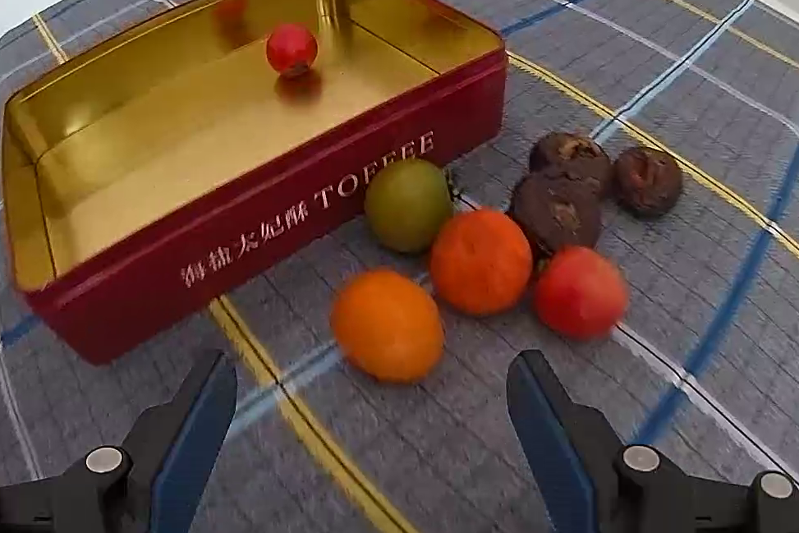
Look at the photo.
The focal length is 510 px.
1. Which of the tangerine located at [384, 319] or the dark wrinkled fruit located at [649, 182] would come nearer the other if slid leftward in the camera's view?
the dark wrinkled fruit
2. If a push sent the tangerine located at [384, 319] sliding away from the dark wrinkled fruit located at [649, 182], which direction would it head from the camera's viewpoint, right or left?
left
